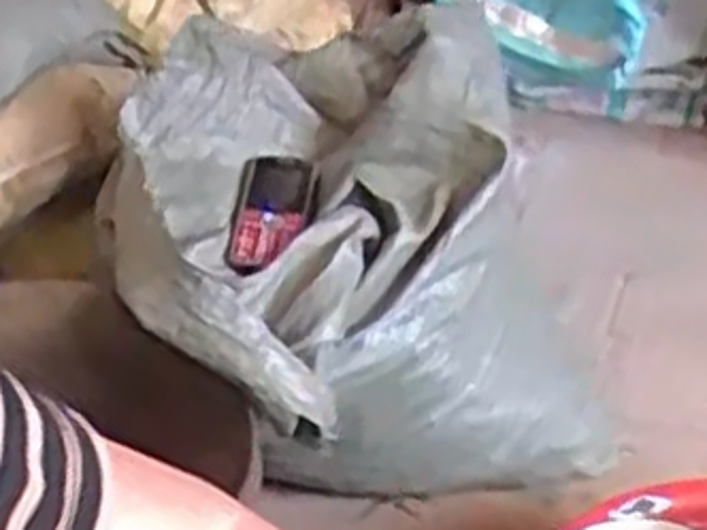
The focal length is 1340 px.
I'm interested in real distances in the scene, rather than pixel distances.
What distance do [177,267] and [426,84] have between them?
0.245m

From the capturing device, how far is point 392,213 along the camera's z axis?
955 mm

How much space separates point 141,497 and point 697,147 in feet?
4.157

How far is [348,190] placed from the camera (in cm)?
98.4

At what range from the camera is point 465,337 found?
101.9cm

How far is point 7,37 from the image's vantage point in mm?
1087

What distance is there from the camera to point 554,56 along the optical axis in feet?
4.855

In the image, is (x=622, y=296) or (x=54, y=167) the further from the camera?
(x=622, y=296)

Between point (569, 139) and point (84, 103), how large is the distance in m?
0.634

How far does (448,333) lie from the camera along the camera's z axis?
3.302 feet

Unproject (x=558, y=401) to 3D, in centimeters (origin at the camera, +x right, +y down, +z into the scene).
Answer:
(16.9, 11.2, 111.3)

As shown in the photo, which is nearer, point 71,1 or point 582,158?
point 71,1

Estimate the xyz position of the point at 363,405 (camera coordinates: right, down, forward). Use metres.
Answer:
(0.007, 0.102, 0.975)

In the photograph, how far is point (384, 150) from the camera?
100.9cm

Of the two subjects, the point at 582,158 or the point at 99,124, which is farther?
the point at 582,158

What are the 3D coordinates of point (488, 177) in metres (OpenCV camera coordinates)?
(0.098, -0.064, 0.975)

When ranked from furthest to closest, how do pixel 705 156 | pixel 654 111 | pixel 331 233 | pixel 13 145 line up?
pixel 654 111 > pixel 705 156 > pixel 13 145 > pixel 331 233

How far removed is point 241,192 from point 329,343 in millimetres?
160

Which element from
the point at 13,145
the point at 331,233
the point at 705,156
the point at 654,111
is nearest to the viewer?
the point at 331,233

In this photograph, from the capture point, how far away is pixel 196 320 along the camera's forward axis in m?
0.872

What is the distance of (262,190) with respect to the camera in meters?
1.020

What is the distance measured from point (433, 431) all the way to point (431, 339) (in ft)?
0.291

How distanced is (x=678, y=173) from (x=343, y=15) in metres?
0.431
